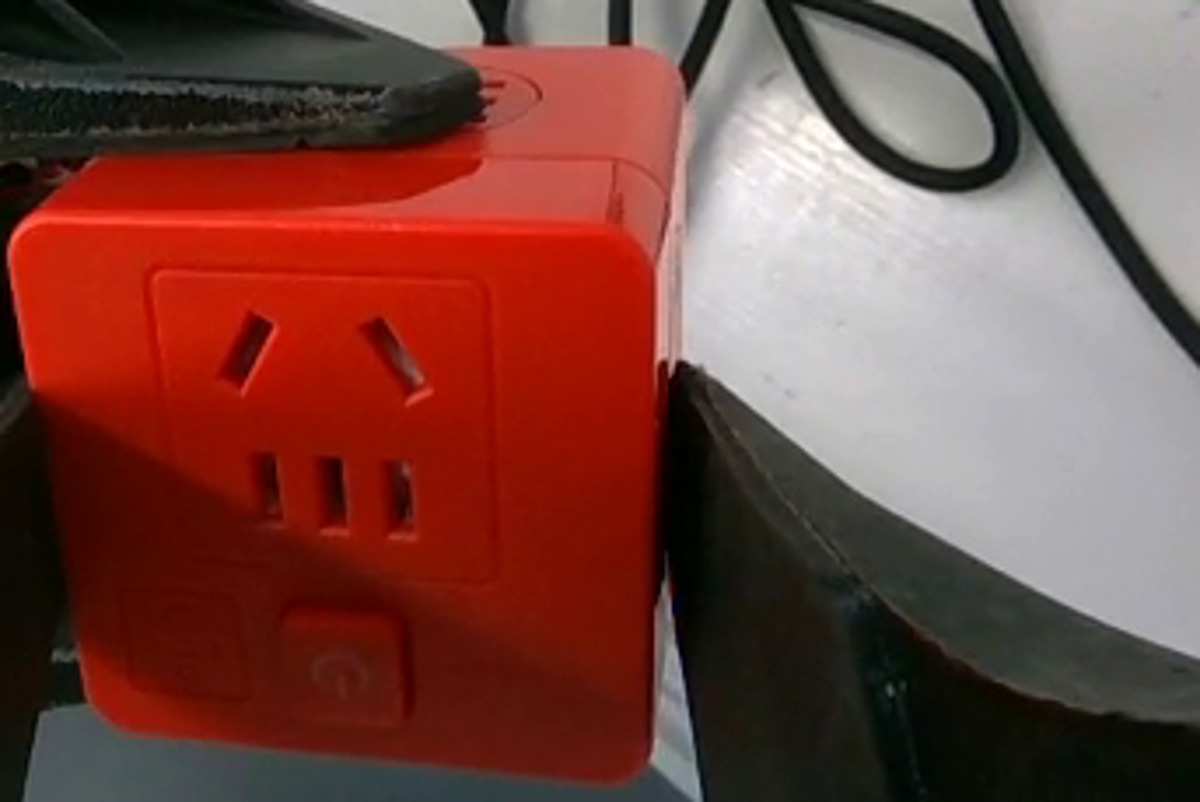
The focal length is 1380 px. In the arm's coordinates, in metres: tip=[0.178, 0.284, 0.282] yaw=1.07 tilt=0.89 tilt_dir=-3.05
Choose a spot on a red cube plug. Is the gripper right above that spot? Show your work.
Red cube plug: pixel (355, 390)
Spot straight below the gripper: (981, 154)
Error right in the image: about 0.013 m, ignoring height (the point only appears left of the landing spot because of the viewpoint)
Error up in the image: about 0.007 m, ignoring height (the point only appears below the landing spot because of the viewpoint)
Image right, in the arm's axes = (cos(yaw), sin(yaw)) = (cos(1.07), sin(1.07)) = (0.480, 0.877)
Image up, in the arm's axes = (-sin(yaw), cos(yaw)) = (-0.877, 0.480)
Move = error right * image right + error up * image up = 0.013 * (0.480, 0.877) + 0.007 * (-0.877, 0.480) = (0.000, 0.015) m
Goal = tip + move = (0.178, 0.284) + (0.000, 0.015) = (0.178, 0.299) m
Length of the move = sqrt(0.000^2 + 0.015^2) = 0.015 m
Lined up (within 0.02 m)? 0.015 < 0.02, so yes
